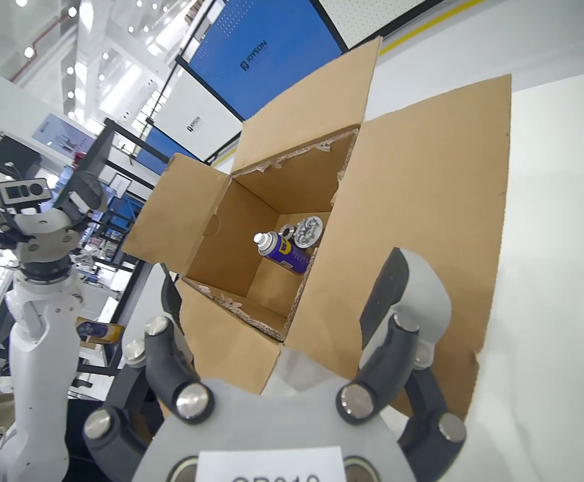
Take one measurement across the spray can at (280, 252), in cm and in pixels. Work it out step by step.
Physical size ≈ 4.1 cm
Opposite edges: (275, 262), (287, 240)
Apparent size = √((287 - 275)² + (262 - 240)²) = 25 px
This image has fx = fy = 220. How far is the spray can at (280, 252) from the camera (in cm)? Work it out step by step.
Depth = focal length · physical size / apparent size = 220 · 4.1 / 25 = 36.1 cm
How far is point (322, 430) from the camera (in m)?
0.054
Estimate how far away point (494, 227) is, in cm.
12.1
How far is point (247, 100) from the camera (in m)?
2.691
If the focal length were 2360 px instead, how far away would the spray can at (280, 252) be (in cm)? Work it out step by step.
Depth = focal length · physical size / apparent size = 2360 · 4.1 / 25 = 387.0 cm
